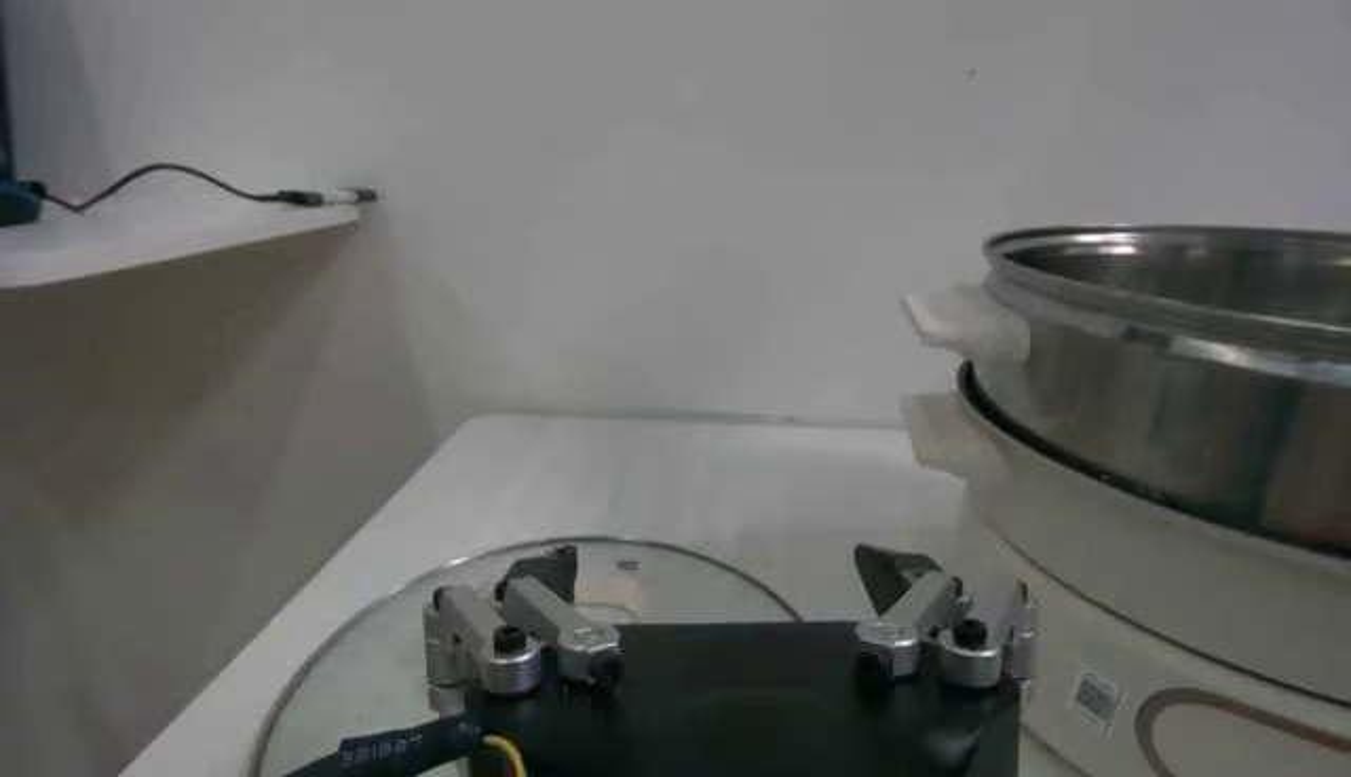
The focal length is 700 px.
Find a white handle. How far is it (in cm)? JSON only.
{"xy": [963, 324], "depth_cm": 30.9}
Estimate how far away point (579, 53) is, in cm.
60.4
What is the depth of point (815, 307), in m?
0.661
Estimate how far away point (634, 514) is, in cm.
53.8
